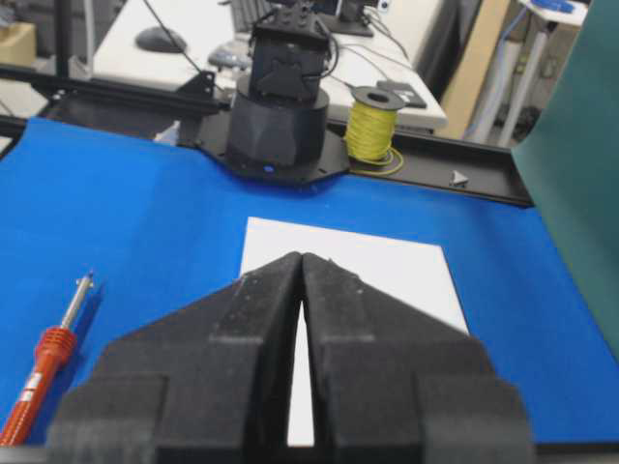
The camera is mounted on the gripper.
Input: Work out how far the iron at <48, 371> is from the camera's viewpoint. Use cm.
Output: Approximately 44.5 centimetres
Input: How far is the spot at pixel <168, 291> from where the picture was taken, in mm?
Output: Approximately 570 millimetres
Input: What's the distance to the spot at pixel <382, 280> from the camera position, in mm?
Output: Approximately 639 millimetres
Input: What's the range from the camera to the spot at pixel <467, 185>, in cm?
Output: Approximately 88.4 centimetres
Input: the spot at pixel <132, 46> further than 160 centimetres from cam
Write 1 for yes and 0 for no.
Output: 0
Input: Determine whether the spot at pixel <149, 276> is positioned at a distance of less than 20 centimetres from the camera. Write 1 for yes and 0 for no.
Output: 0
